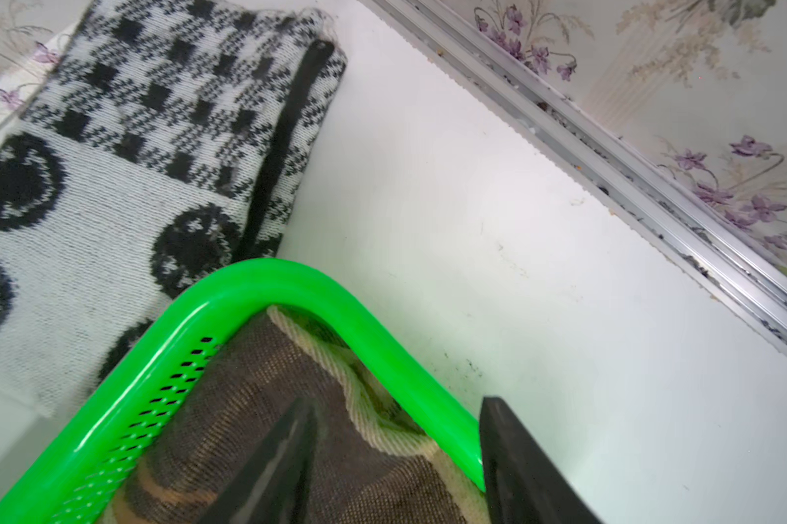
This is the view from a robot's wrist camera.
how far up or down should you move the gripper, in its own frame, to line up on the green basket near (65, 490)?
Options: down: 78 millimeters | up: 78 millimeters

down: 78 millimeters

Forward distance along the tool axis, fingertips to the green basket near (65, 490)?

20 millimeters.

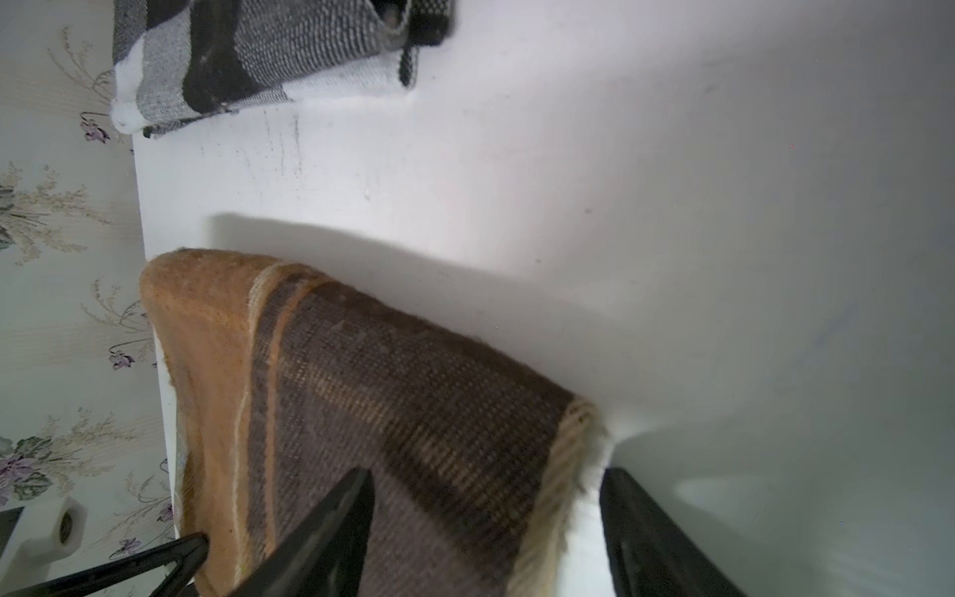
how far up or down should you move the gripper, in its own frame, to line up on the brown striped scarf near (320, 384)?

Up: 10 millimeters.

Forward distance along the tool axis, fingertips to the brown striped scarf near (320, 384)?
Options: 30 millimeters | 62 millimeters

30 millimeters

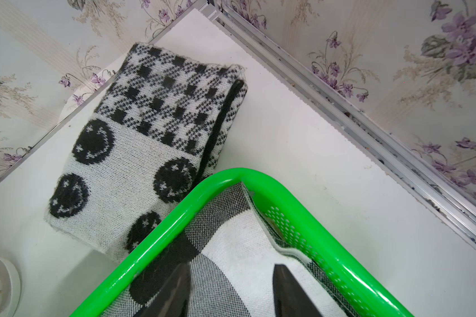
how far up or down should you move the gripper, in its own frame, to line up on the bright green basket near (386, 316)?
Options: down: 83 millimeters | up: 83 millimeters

down: 83 millimeters

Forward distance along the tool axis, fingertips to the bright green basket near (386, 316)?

26 millimeters.

